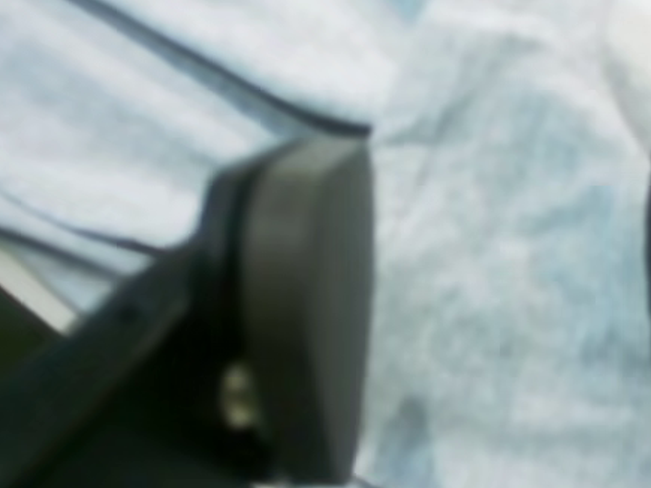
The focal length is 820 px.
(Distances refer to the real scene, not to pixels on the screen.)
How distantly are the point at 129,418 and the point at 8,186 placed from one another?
261 mm

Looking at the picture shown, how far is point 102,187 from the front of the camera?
0.301 meters

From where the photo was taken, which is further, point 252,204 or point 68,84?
point 68,84

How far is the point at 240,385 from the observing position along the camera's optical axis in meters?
0.092

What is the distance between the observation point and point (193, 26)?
0.294m

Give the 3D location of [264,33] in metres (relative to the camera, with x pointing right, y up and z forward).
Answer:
(-0.019, 0.070, 0.282)

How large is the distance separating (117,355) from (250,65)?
0.688ft

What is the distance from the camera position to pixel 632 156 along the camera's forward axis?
0.640 ft

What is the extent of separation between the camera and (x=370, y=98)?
0.836ft

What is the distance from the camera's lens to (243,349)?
8.9cm

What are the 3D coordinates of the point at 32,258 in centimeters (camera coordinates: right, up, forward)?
(-9.9, -0.5, 31.4)

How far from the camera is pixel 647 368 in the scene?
191mm

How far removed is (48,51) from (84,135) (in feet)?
0.119

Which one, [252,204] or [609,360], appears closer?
[252,204]

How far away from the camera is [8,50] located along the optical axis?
336 mm

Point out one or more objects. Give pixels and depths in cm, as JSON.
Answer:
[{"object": "shirt", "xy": [514, 306], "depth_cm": 21.3}]
